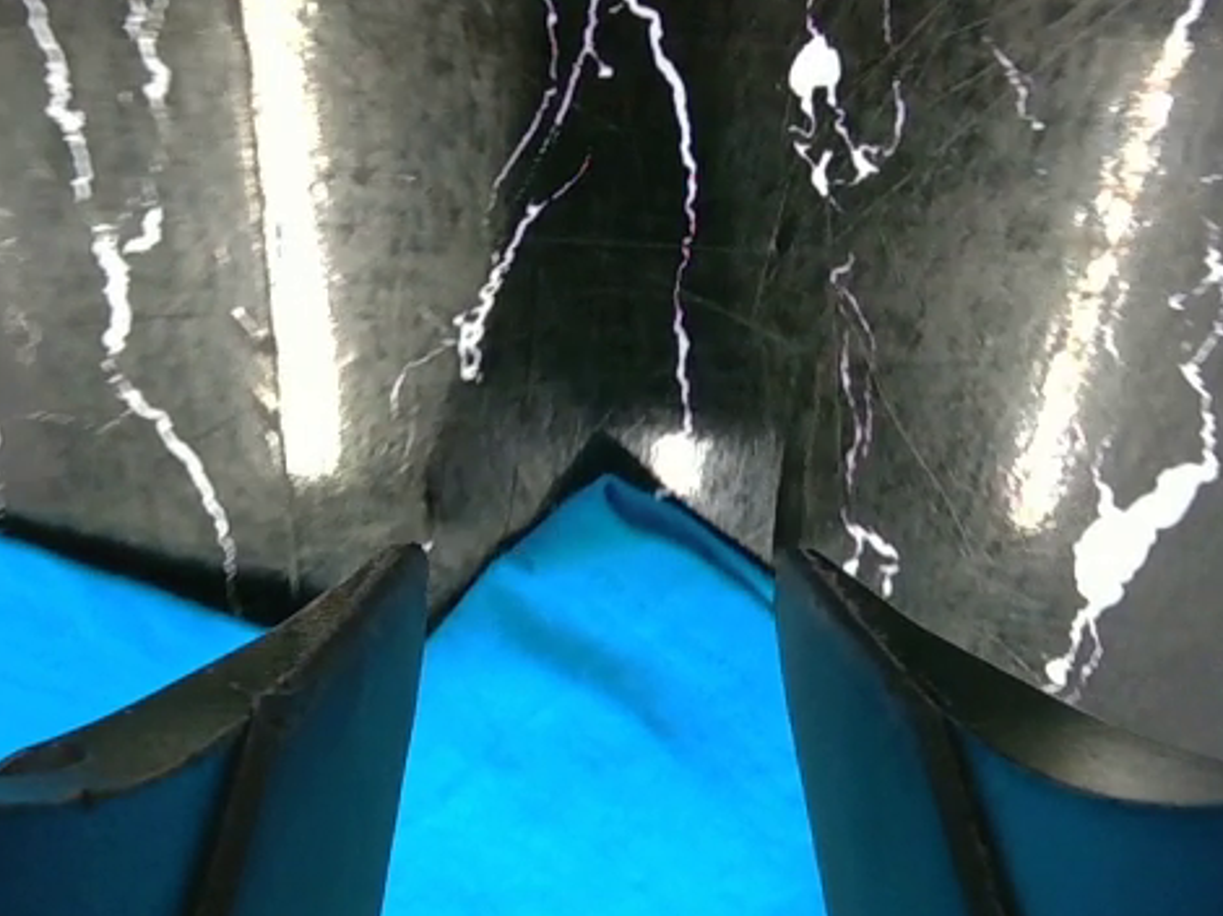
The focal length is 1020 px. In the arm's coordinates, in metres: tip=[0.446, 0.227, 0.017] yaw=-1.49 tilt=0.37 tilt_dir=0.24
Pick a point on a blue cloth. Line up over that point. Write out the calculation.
Blue cloth: pixel (607, 878)
Going straight down, the gripper lands at: (599, 548)
Error right in the image ≈ 0.001 m
Error up in the image ≈ -0.079 m
Image right, in the arm's axes = (cos(yaw), sin(yaw)) = (cos(-1.49), sin(-1.49)) = (0.081, -0.997)
Image up, in the arm's axes = (-sin(yaw), cos(yaw)) = (0.997, 0.081)
Move = error right × image right + error up × image up = 0.001 × (0.081, -0.997) + (-0.079) × (0.997, 0.081) = (-0.079, -0.007) m
Target = tip + move = (0.446, 0.227) + (-0.079, -0.007) = (0.367, 0.220) m
Length of the move = √((-0.079)² + (-0.007)²) = 0.079 m
Already lined up (within 0.02 m)? 0.079 ≥ 0.02, so no
